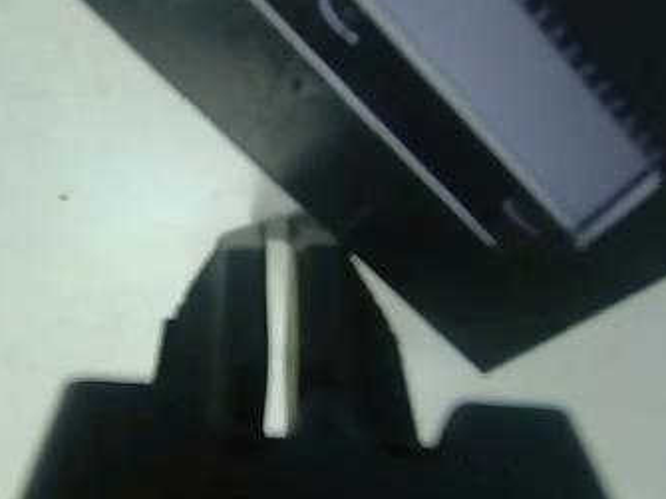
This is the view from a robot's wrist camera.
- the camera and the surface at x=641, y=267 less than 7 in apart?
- Yes
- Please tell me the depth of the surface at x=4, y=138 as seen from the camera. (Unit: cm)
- The distance between the lens and the surface at x=4, y=138 is 11.5 cm.
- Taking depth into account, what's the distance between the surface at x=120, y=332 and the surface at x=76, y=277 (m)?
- The Euclidean distance from the surface at x=120, y=332 to the surface at x=76, y=277 measures 0.017 m.
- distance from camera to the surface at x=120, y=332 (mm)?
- The distance between the lens and the surface at x=120, y=332 is 138 mm.
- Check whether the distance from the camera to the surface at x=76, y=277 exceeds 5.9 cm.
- Yes
